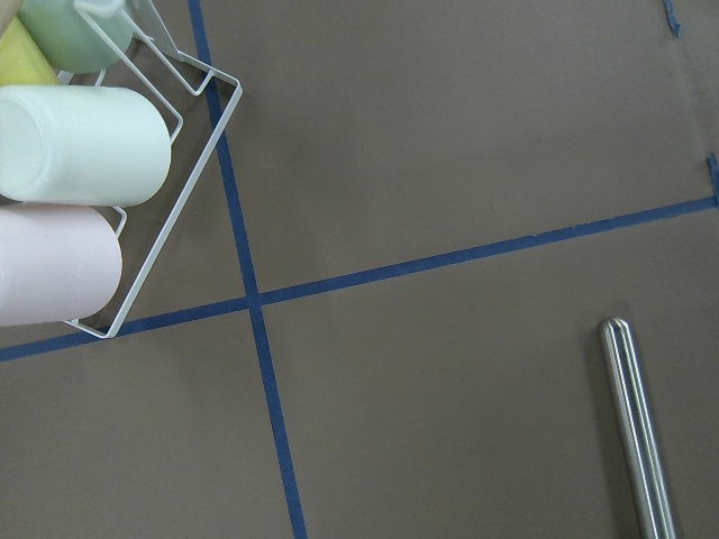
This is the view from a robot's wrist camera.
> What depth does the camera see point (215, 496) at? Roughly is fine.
About 40 centimetres from the camera.
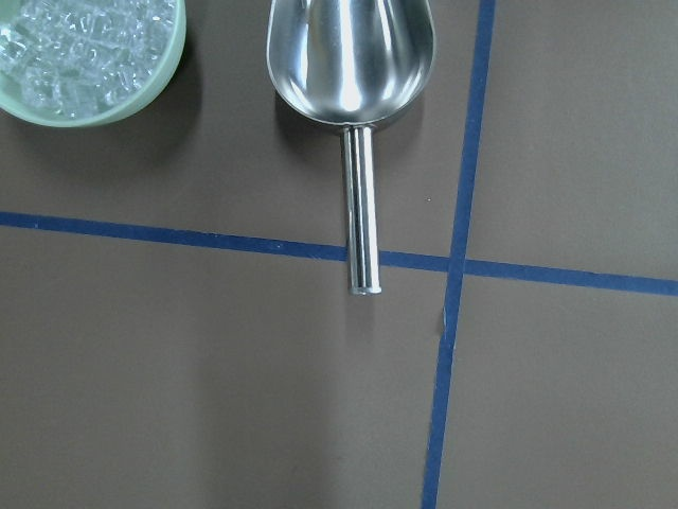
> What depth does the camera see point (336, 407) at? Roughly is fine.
About 33 centimetres from the camera.
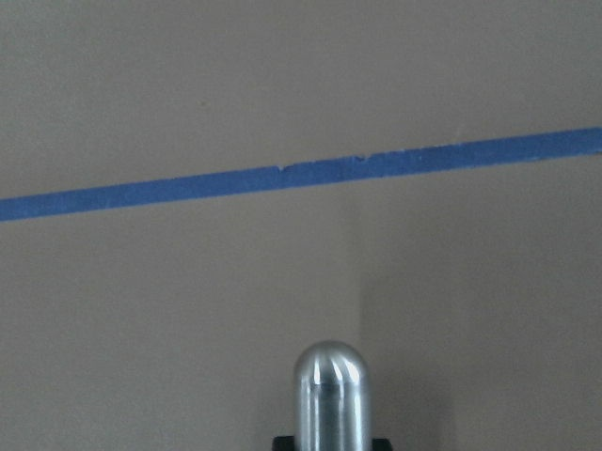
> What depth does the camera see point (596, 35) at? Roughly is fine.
About 16 centimetres from the camera.
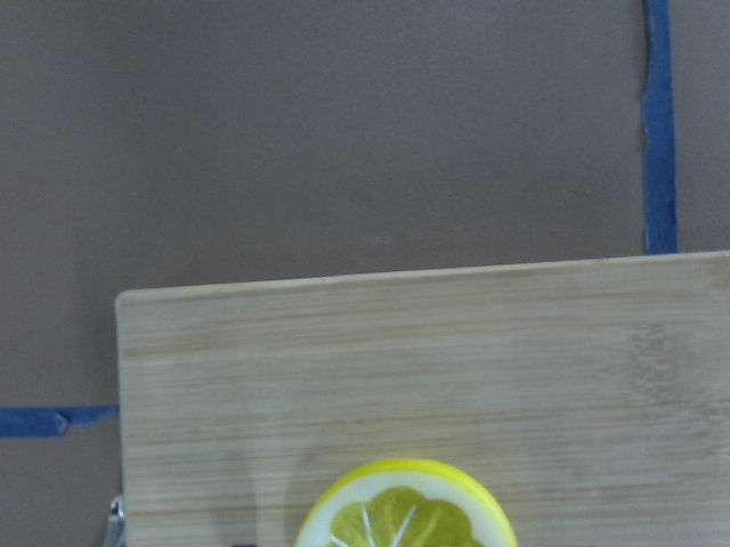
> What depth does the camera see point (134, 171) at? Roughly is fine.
About 18 centimetres from the camera.
